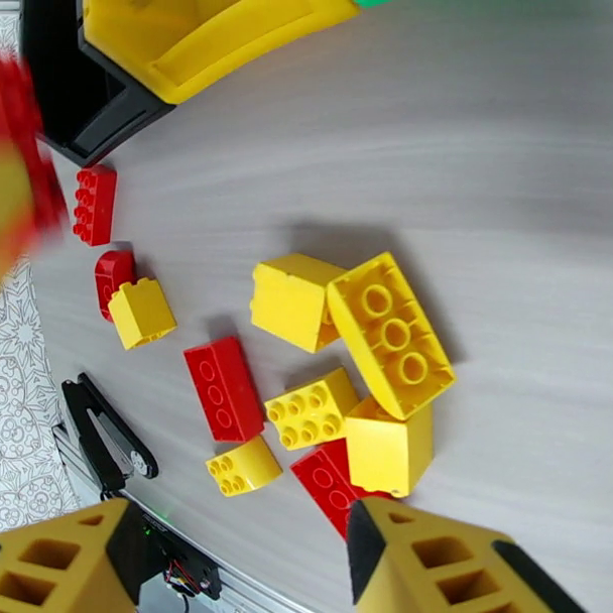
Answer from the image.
Query: Which way should a virtual pan shift the view, right or left, so that the black bin @ (70, 92) drifts toward the centre?
1) left
2) right
Result: 1) left
Query: If a pan meant to centre the black bin @ (70, 92) went the wrong way, which edge of the view would the black bin @ (70, 92) drift toward, left or right?
1) right
2) left
Result: 2) left
